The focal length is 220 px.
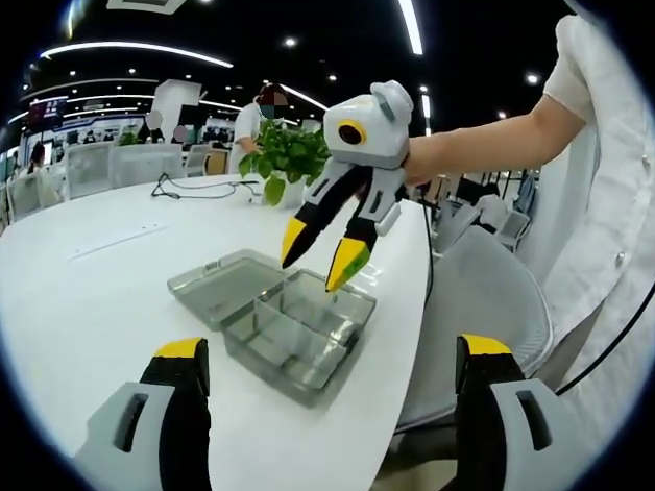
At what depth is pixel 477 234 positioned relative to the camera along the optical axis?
0.39 m

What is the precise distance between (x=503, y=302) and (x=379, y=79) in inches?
182.38

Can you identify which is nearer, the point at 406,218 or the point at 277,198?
the point at 277,198

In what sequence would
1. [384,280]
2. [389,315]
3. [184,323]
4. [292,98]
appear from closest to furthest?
[184,323], [389,315], [384,280], [292,98]

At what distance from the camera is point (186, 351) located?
76 millimetres

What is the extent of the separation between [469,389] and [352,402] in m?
0.16

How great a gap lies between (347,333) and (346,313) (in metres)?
0.03

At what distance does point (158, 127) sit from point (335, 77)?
3.55 metres

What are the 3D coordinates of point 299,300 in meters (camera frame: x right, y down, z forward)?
(-0.040, 0.080, 0.311)

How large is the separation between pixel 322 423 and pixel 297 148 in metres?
0.67

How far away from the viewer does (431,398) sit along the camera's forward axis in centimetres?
16.5

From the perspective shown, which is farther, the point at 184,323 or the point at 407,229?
the point at 407,229

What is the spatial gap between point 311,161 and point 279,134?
0.15 m

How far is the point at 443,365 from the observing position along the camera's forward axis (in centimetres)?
20.3

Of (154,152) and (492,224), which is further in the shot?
(492,224)

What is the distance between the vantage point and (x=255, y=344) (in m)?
0.22

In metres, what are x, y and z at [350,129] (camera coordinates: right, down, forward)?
(0.020, -0.099, 0.169)

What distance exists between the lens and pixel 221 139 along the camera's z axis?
4.34 m

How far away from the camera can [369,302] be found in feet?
0.89

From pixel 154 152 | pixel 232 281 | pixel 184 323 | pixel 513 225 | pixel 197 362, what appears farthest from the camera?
pixel 513 225

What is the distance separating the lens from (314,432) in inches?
5.54

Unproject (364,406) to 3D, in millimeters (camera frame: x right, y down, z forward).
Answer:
(36, 160, 174)

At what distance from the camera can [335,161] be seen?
22.8 cm
